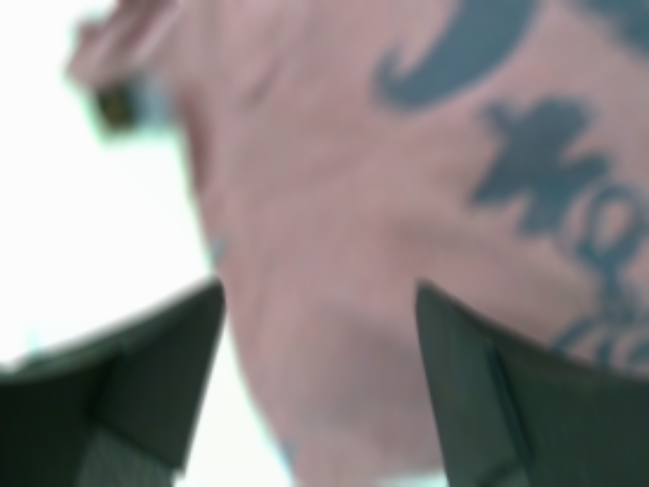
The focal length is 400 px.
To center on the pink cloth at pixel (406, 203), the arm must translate right.
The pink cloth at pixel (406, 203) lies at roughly 9.6 in from the camera.
